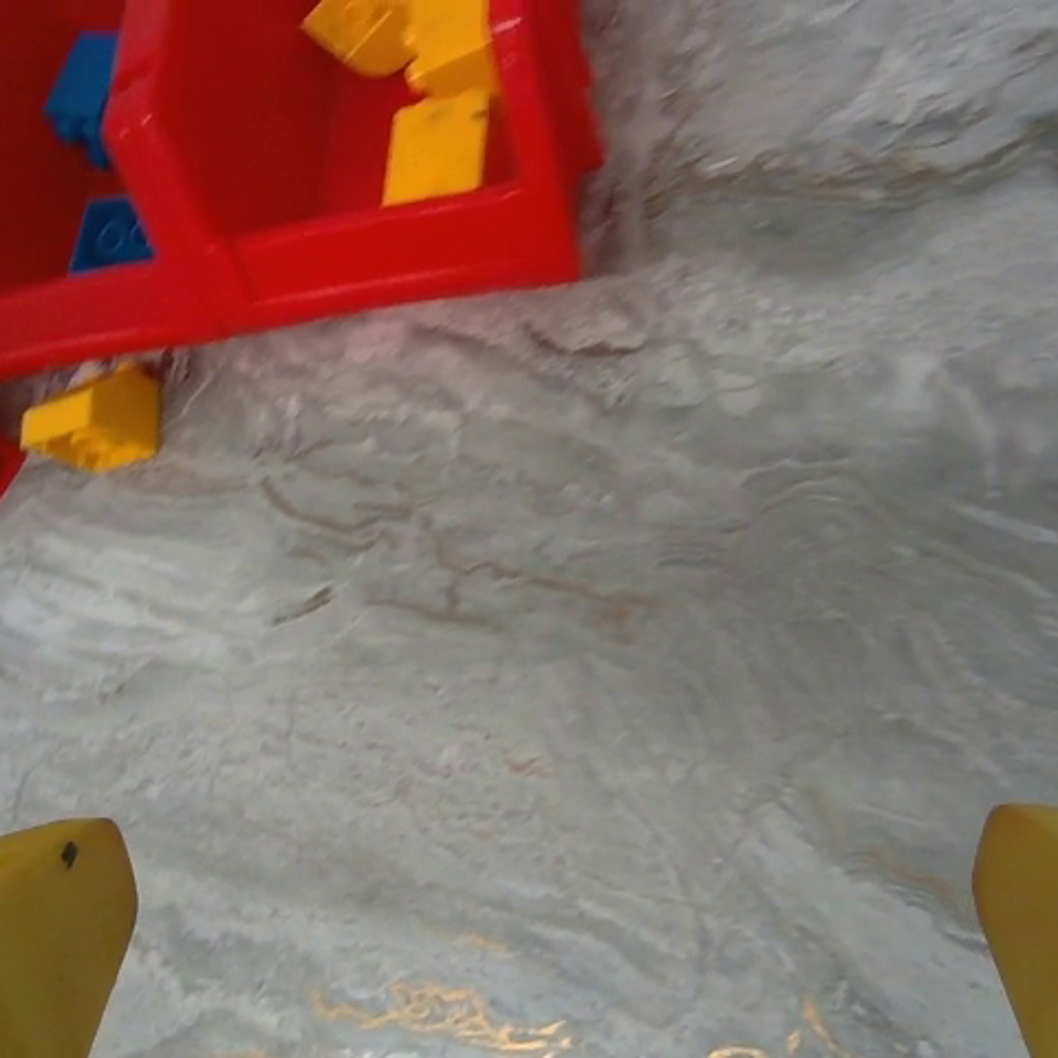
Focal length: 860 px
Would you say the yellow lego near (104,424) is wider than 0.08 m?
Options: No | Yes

No

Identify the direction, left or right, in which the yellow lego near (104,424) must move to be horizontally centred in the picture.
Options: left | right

right

